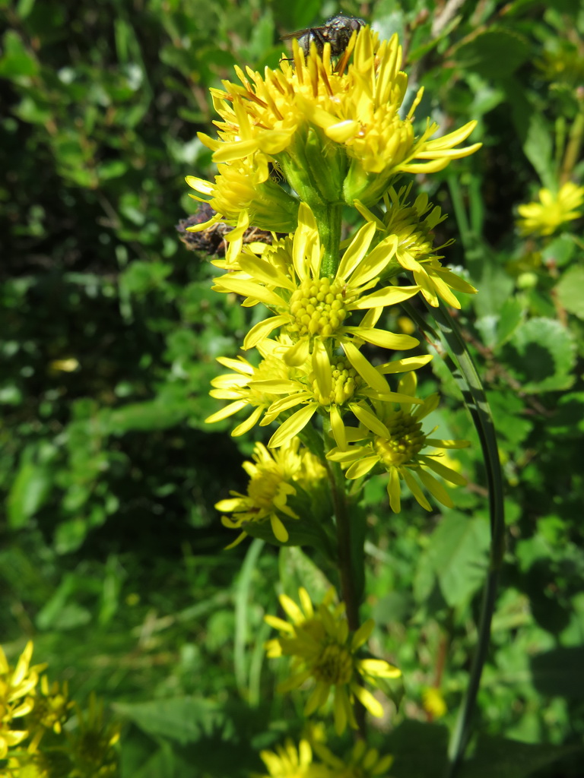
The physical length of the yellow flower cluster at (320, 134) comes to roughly 2.1 cm.
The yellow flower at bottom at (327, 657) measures 1.5 cm across.
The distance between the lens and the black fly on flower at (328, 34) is 6.1 cm.
